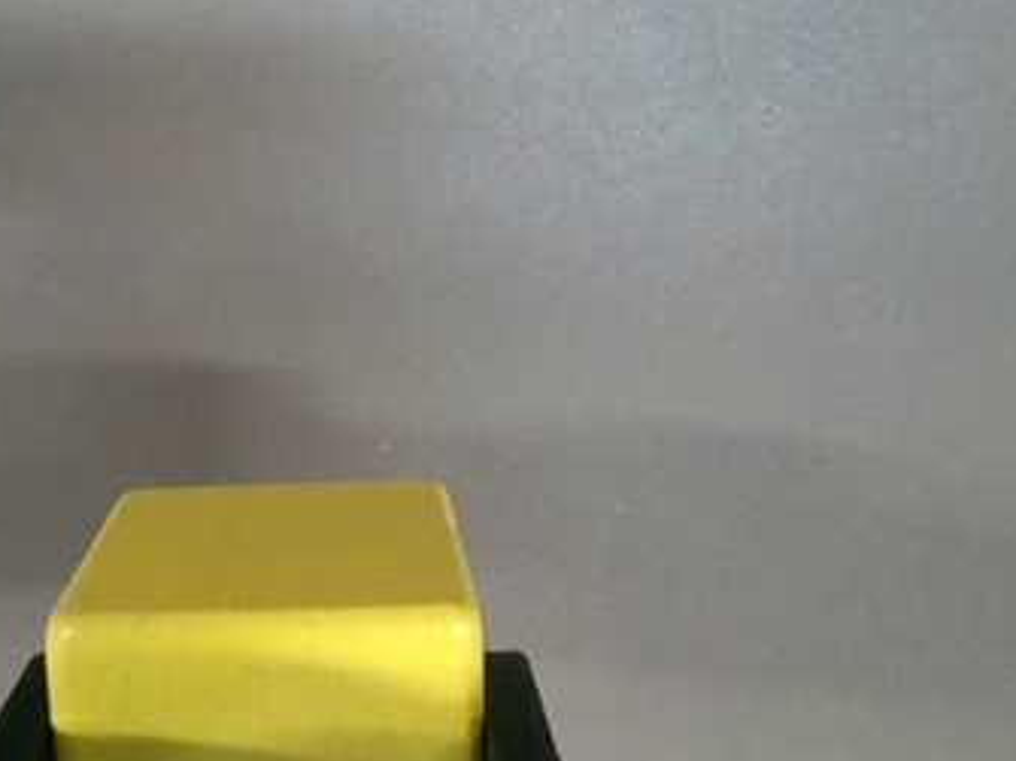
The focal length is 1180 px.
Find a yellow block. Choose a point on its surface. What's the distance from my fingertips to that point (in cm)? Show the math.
Where the fingertips would meet: at (278, 707), depth ≈ 16.4 cm
Yellow block: at (265, 653), depth ≈ 13.3 cm
Forward = object depth − fingertip depth = 13.3 − 16.4 = -3.1 cm
Right of the fingertips ≈ 0.1 cm
Down from the fingertips ≈ -1.7 cm
Distance = √(forward² + right² + down²) = √((-3.1)² + 0.1² + (-1.7)²) = 3.5 cm
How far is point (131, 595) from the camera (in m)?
0.140
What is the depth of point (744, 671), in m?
0.264
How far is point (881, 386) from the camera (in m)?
0.252
